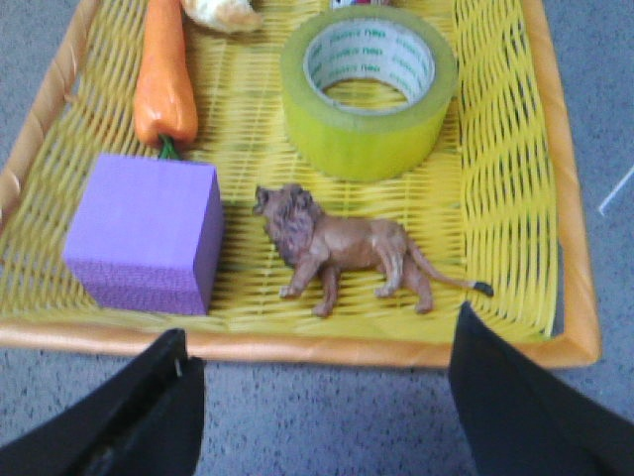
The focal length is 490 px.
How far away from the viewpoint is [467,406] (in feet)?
0.346

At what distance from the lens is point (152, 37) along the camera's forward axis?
1.103 ft

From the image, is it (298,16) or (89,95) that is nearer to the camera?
(89,95)

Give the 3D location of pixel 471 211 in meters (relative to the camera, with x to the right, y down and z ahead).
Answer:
(0.098, -0.009, 0.304)

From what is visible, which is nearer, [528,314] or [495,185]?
[528,314]

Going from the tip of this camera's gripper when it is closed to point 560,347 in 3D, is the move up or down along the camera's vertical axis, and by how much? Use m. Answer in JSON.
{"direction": "down", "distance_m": 0.021}

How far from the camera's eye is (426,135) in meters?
0.301

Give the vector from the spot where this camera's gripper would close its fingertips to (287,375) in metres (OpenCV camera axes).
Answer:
(-0.017, 0.050, 0.153)

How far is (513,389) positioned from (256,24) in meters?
0.344

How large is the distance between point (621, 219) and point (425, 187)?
0.418 ft

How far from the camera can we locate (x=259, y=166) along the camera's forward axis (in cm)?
33.1

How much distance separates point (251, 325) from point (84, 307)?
8.9 centimetres

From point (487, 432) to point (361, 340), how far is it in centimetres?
11.8

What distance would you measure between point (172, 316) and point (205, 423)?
2.30 inches

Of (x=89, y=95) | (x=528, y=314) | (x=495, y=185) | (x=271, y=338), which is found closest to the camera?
(x=271, y=338)

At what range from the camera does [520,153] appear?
0.283 meters

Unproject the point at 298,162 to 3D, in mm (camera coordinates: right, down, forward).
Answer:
(-10, -44, 331)

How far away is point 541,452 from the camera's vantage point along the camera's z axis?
73 mm

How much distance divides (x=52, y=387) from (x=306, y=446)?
142 millimetres

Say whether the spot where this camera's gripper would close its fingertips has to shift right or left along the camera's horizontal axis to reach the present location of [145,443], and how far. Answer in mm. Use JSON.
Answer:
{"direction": "left", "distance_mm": 32}

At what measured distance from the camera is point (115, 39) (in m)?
0.337

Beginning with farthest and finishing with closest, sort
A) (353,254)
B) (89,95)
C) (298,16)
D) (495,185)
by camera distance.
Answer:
(298,16), (89,95), (495,185), (353,254)

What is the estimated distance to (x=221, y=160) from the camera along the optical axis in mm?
333

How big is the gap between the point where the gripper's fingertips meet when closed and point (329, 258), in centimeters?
14.6

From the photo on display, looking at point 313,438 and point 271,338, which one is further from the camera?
point 313,438

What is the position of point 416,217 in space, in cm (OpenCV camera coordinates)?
(6.5, -0.6, 30.9)

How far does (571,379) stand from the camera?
269 millimetres
